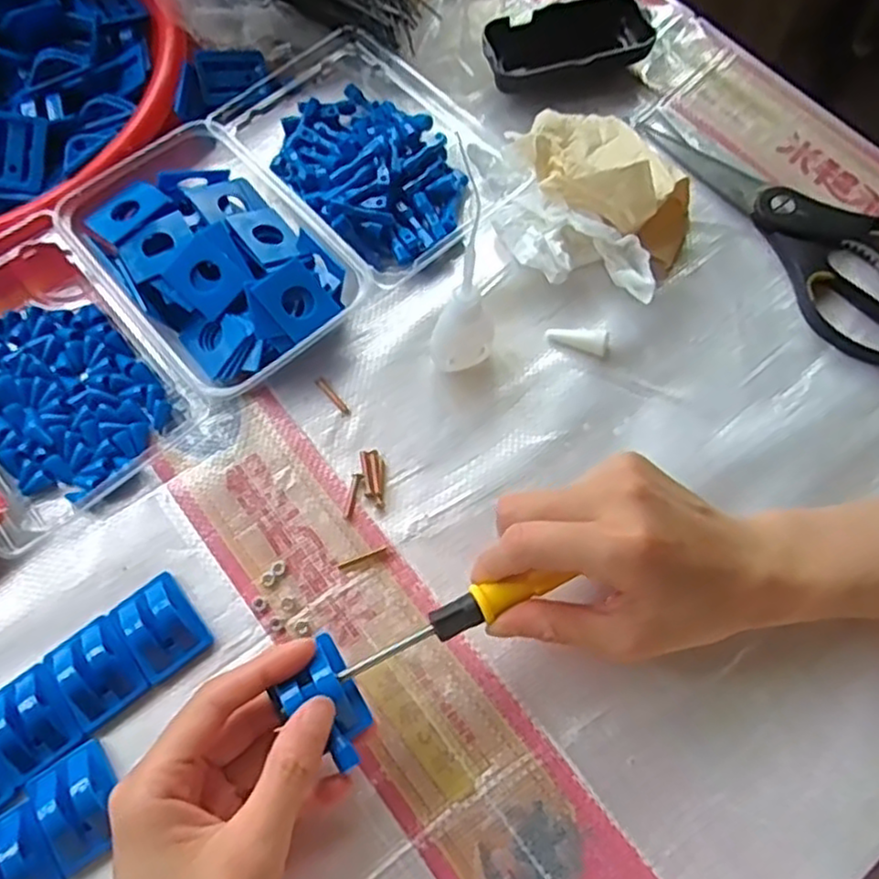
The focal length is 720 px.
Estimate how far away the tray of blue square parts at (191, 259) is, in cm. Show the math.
Edge pixels: (106, 171), (294, 360)
True size ≈ 15.1 cm
Apparent size = sqrt((294 - 106)^2 + (360 - 171)^2) = 267 px
Depth = focal length * true size / apparent size = 720 * 15.1 / 267 = 40.7 cm
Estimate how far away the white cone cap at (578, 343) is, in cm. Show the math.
Edge pixels: (546, 331), (608, 347)
True size ≈ 3.6 cm
Apparent size = sqrt((608 - 546)^2 + (347 - 331)^2) = 64 px
Depth = focal length * true size / apparent size = 720 * 3.6 / 64 = 40.5 cm
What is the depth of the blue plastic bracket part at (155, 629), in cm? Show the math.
Edge pixels: (135, 592), (184, 666)
True size ≈ 4.3 cm
Apparent size = sqrt((184 - 135)^2 + (666 - 592)^2) = 89 px
Depth = focal length * true size / apparent size = 720 * 4.3 / 89 = 34.8 cm
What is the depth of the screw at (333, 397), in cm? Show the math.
Edge pixels: (317, 378), (350, 415)
True size ≈ 2.7 cm
Apparent size = sqrt((350 - 317)^2 + (415 - 378)^2) = 50 px
Depth = focal length * true size / apparent size = 720 * 2.7 / 50 = 38.9 cm
